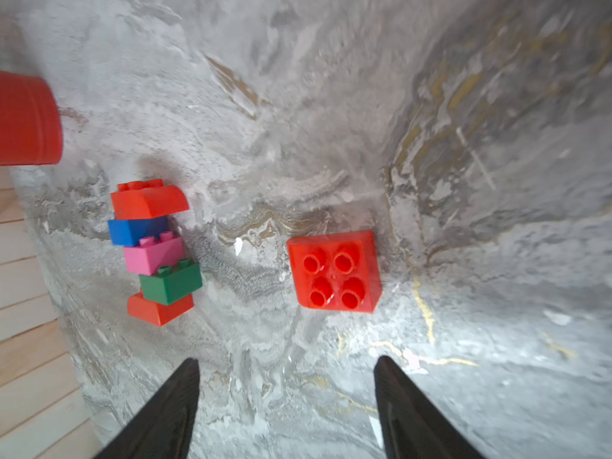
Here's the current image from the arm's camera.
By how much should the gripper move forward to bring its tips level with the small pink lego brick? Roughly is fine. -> 10cm along the approach axis.
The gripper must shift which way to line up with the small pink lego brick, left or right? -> Left, I think.
